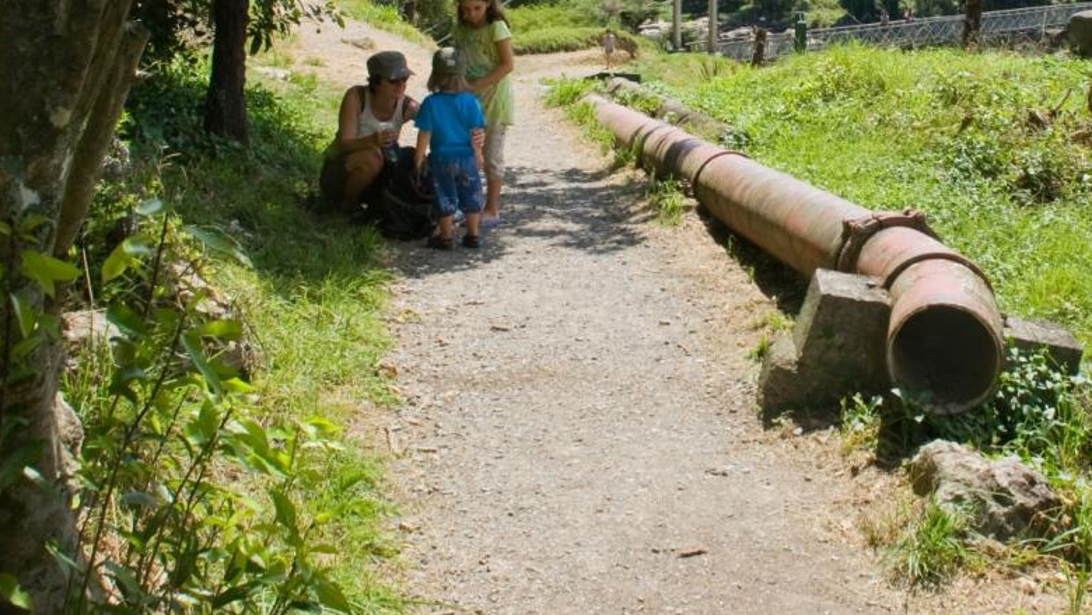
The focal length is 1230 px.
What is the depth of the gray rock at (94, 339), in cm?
401.4
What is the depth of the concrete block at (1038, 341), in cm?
502.0
